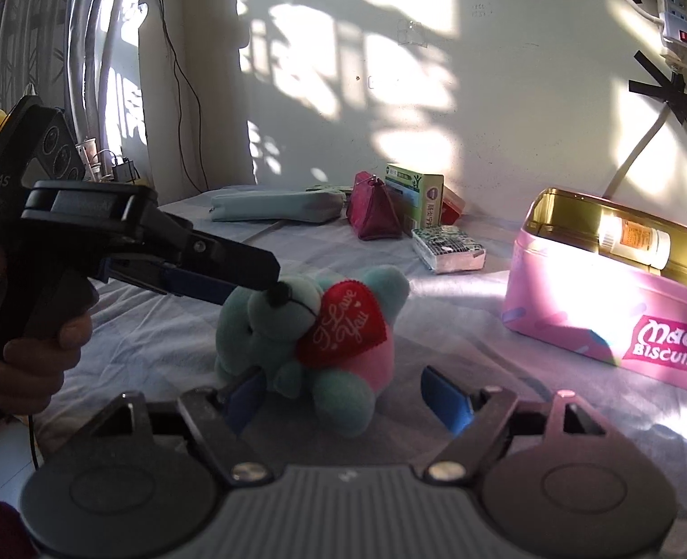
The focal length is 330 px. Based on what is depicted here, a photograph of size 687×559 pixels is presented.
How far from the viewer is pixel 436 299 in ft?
0.87

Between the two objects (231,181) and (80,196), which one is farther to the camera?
(231,181)

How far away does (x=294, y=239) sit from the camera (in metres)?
0.41

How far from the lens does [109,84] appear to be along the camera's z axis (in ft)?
2.40

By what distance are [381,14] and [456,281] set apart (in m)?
0.49

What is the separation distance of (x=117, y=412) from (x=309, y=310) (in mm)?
97

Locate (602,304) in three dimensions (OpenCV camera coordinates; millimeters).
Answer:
(166, 14, 167)

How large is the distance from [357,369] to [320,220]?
1.101 ft

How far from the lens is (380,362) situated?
139 mm

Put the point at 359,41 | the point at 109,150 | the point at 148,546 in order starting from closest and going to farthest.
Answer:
the point at 148,546, the point at 359,41, the point at 109,150

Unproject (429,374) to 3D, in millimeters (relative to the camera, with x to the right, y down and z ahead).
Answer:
(34, 37, 126)

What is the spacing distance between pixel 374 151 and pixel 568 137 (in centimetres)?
34.1

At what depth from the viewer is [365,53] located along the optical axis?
0.50m

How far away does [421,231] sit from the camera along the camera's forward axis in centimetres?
35.4

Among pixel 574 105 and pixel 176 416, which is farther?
pixel 574 105

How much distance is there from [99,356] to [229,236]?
257 mm

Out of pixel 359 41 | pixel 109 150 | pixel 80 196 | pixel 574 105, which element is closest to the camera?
pixel 80 196

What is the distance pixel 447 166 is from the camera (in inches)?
20.35

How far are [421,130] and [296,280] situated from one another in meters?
0.46

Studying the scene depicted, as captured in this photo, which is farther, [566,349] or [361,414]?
[566,349]

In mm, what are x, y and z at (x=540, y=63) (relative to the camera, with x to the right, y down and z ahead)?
(288, -323, 354)

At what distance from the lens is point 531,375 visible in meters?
0.18

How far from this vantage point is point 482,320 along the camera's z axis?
0.24 metres
